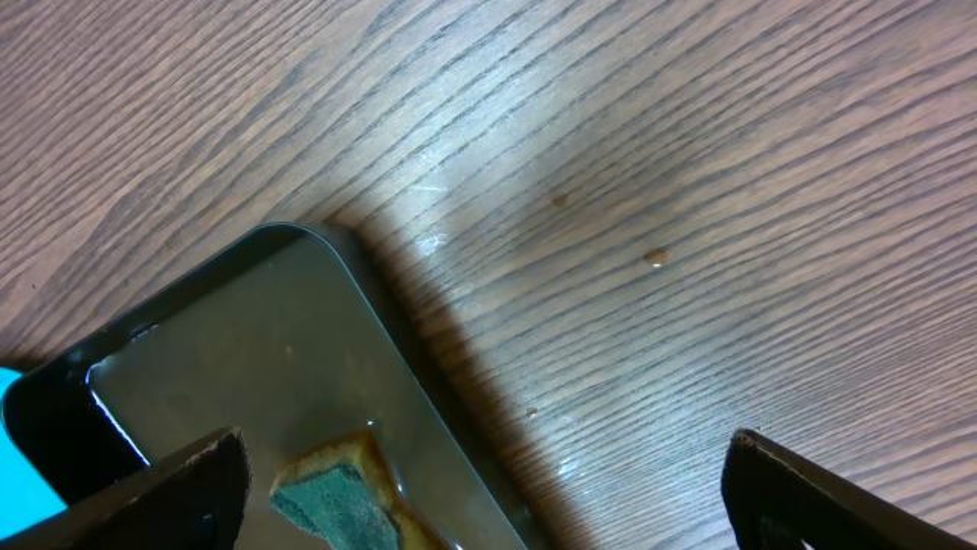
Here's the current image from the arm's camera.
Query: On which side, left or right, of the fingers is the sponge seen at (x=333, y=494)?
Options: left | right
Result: left
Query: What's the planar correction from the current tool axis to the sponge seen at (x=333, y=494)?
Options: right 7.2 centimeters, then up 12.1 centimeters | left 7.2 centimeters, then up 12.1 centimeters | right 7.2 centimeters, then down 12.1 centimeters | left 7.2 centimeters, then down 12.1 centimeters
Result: left 7.2 centimeters, then down 12.1 centimeters
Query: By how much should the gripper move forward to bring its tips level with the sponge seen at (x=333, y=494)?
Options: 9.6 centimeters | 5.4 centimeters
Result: 9.6 centimeters
